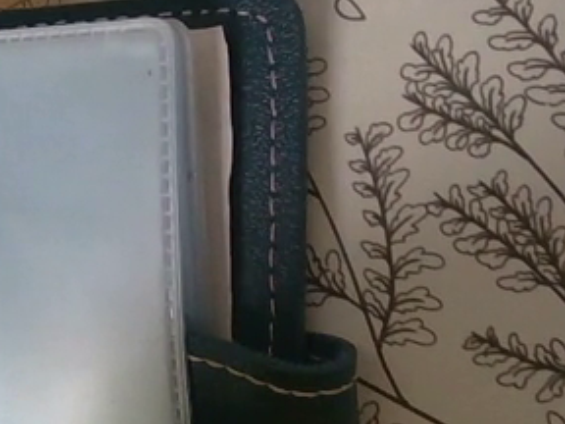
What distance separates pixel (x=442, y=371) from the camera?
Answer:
Roughly 9.1 cm.
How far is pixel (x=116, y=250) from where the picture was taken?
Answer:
Approximately 9.1 cm.
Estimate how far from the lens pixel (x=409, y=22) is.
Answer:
I'd say 9.0 cm.
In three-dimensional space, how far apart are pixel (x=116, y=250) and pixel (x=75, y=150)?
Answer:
1.4 cm or so.
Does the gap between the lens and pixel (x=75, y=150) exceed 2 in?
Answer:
Yes
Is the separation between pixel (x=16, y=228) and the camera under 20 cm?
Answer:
Yes
